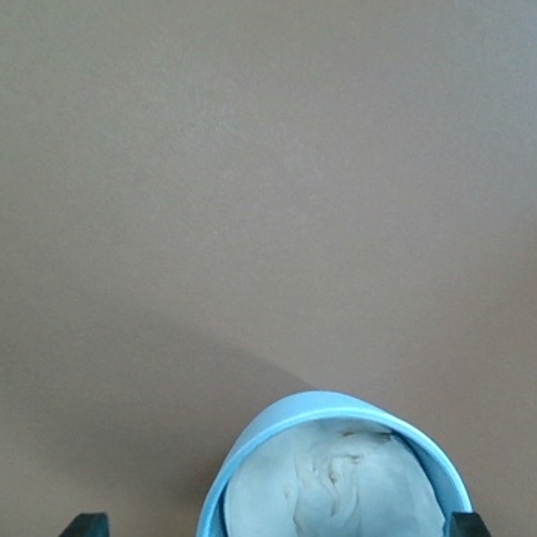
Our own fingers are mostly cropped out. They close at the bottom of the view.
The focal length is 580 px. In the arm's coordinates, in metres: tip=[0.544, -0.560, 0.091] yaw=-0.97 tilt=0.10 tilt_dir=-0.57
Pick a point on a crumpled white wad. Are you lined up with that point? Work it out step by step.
Crumpled white wad: at (335, 525)
Spot straight below the gripper: (278, 497)
Error right in the picture ≈ 0.018 m
Error up in the picture ≈ -0.010 m
Picture right, in the arm's axes = (cos(yaw), sin(yaw)) = (cos(-0.97), sin(-0.97)) = (0.565, -0.825)
Picture up, in the arm's axes = (-sin(yaw), cos(yaw)) = (0.825, 0.565)
Move = error right × picture right + error up × picture up = 0.018 × (0.565, -0.825) + (-0.010) × (0.825, 0.565) = (0.002, -0.020) m
Target = tip + move = (0.544, -0.560) + (0.002, -0.020) = (0.546, -0.580) m
Distance to move = √(0.002² + (-0.020)²) = 0.02010 m
Lined up (within 0.02 m)? 0.02010 ≥ 0.02, so no
